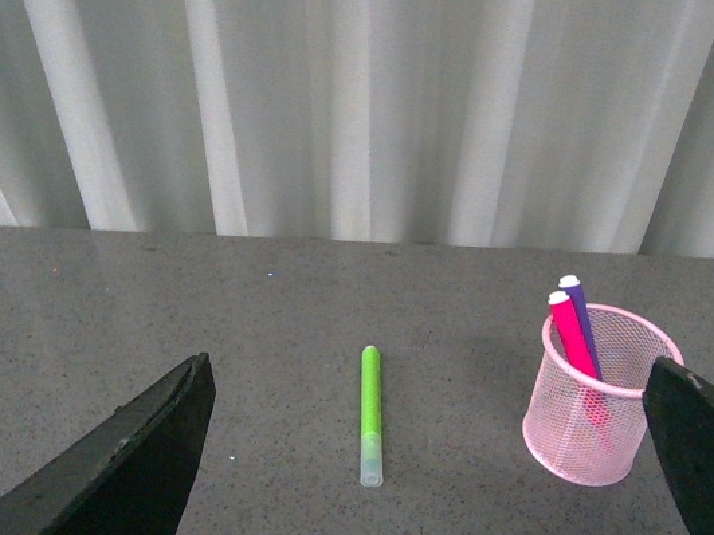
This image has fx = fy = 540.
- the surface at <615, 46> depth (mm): 551
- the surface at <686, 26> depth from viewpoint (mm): 500
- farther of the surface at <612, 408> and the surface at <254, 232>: surface at <254, 232>
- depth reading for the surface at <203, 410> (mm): 97
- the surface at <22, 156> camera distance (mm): 659
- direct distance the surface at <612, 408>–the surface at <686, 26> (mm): 396
